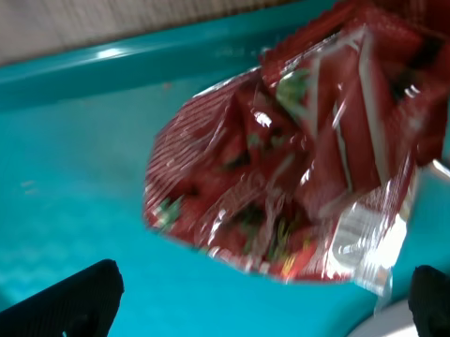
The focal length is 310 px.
In the plane normal to the approach direction, the tool must move to align with the shiny red snack wrapper @ <291, 150> by 0.8 cm to the right and 3.9 cm up.
Depth-wise, along the approach, the shiny red snack wrapper @ <291, 150> lies in front of the fingers by 1.0 cm.
